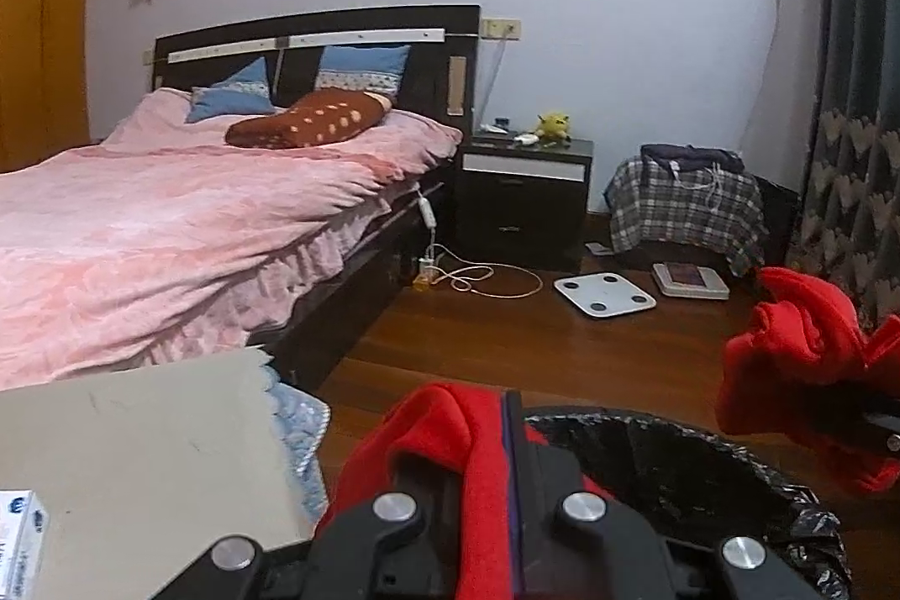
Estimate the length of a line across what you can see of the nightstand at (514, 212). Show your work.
Physical size ≈ 47.2 cm
Endpoints: (508, 263), (523, 143)
Apparent size = sqrt((523 - 508)^2 + (263 - 143)^2) = 121 px
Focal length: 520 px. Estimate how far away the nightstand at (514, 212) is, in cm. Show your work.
Distance from the camera = focal length * physical size / apparent size = 520 * 47.2 / 121 = 202.8 cm
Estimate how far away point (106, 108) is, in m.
2.644
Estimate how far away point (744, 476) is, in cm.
34.9
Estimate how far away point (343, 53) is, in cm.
208.0
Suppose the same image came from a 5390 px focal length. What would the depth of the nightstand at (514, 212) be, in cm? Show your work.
Distance from the camera = focal length * physical size / apparent size = 5390 * 47.2 / 121 = 2102.5 cm
